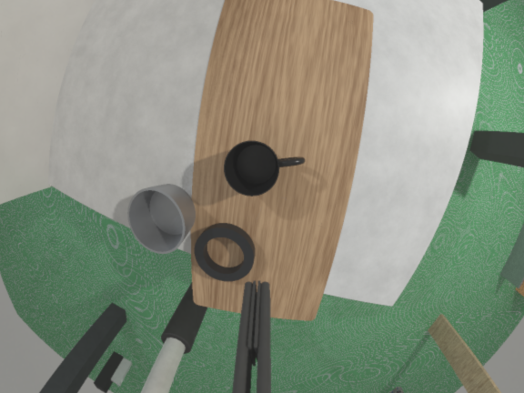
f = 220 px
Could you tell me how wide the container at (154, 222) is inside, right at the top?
4 in
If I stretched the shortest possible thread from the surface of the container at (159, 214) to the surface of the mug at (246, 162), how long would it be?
4 in
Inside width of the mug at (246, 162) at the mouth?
3 in
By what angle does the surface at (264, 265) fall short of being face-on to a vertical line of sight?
0°
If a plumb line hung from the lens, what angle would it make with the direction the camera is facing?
14°
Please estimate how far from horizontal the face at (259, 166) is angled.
0°
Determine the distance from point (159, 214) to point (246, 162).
8 in
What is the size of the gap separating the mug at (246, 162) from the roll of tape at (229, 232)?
3 in
